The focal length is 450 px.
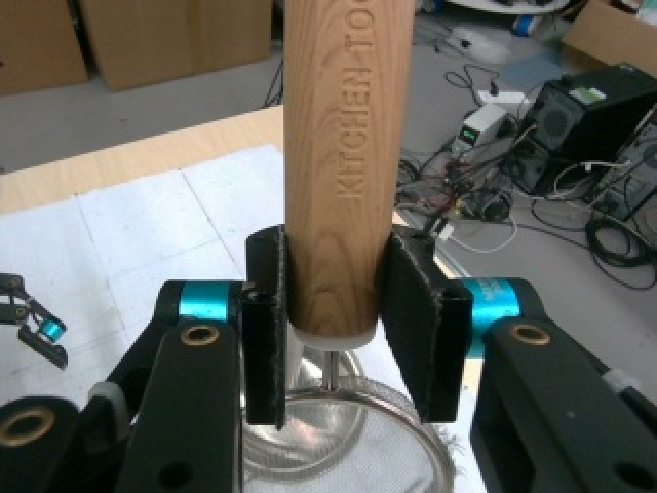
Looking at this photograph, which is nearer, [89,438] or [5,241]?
[89,438]

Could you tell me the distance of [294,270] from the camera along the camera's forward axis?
9.7 cm

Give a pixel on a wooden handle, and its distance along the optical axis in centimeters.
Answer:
(350, 155), 8.7 centimeters

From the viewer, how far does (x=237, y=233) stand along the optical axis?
19.68 inches

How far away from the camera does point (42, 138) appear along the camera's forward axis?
1.50 m

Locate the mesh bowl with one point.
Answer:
(348, 440)

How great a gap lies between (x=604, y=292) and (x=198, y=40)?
5.556ft

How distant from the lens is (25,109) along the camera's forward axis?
5.189ft

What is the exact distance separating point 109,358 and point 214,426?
1.281ft

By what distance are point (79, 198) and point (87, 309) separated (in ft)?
0.52

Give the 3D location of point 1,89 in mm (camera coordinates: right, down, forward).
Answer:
(-1238, -595, 1571)

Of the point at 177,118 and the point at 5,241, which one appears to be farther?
the point at 177,118

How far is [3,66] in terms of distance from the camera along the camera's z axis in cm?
152.3

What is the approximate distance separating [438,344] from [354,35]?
56mm

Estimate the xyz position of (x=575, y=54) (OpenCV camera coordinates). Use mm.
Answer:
(1229, -961, 2334)

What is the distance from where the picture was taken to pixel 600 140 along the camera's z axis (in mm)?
1541

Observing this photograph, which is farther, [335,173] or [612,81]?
[612,81]

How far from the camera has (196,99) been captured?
176.0 centimetres

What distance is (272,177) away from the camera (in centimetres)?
56.5
